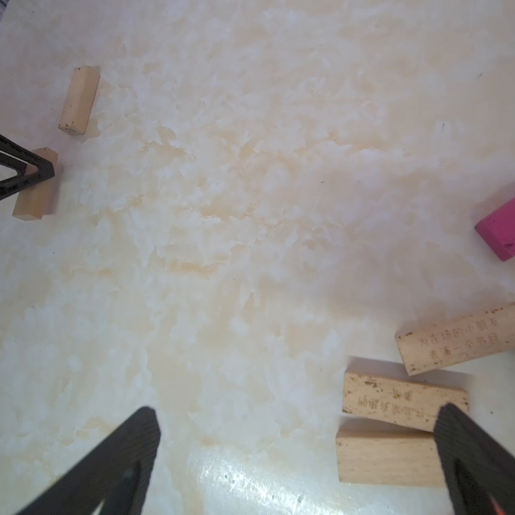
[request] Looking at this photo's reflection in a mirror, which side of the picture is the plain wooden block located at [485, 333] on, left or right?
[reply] Left
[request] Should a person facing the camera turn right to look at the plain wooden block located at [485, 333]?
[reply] No
